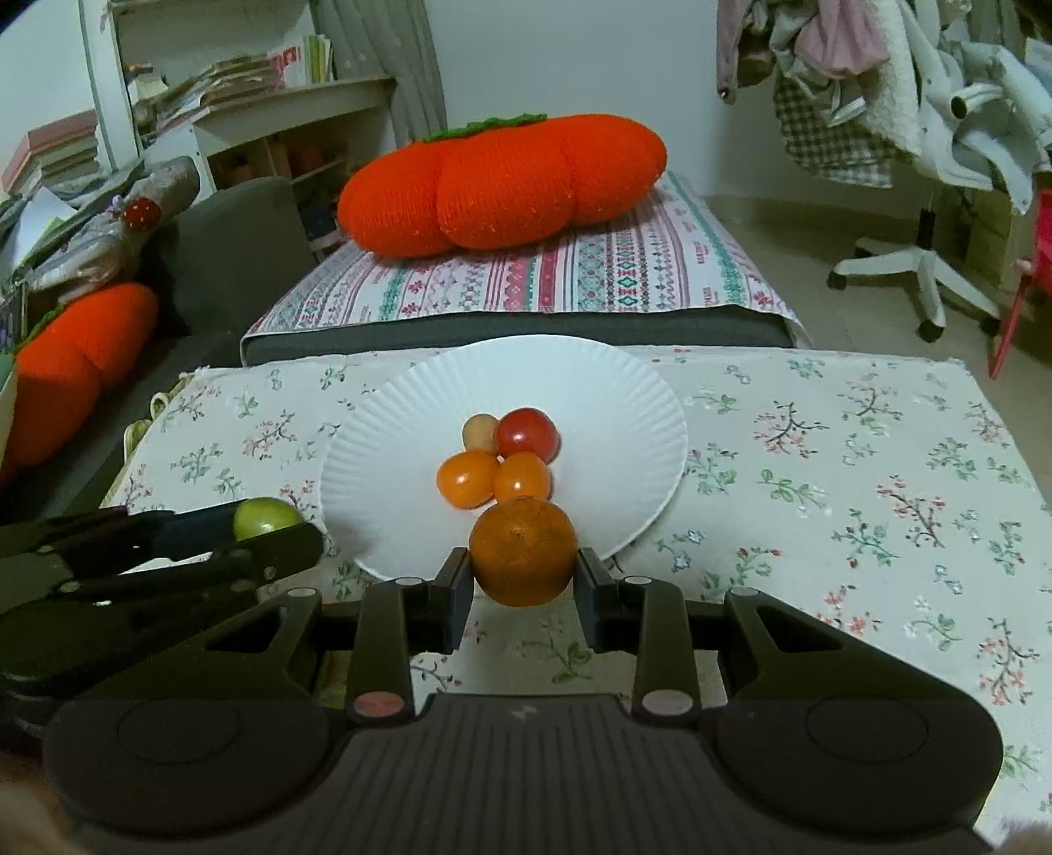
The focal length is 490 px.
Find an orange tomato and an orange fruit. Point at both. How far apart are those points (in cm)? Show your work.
Orange tomato: pixel (524, 473), depth ~ 26.2 cm
Orange fruit: pixel (524, 541), depth ~ 13.4 cm
Offset in the image plane ~ 1.2 cm
Depth offset = 26.2 - 13.4 = 12.8 cm
Total distance = sqrt(offset in the image plane**2 + depth offset**2) = sqrt(1.2**2 + 12.8**2) = 12.9 cm
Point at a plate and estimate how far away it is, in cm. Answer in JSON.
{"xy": [619, 419], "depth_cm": 29.3}
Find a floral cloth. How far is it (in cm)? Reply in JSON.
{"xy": [867, 491], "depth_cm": 24.9}
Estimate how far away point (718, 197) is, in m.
1.56
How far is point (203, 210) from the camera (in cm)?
46.1
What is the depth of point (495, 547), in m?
0.14
